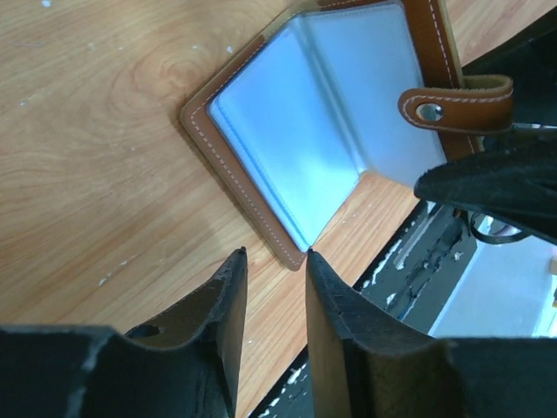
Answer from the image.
Determine the axial distance between the fingertips and the card holder @ (316,111).
Options: 3 inches | 1 inch | 2 inches
Answer: 3 inches
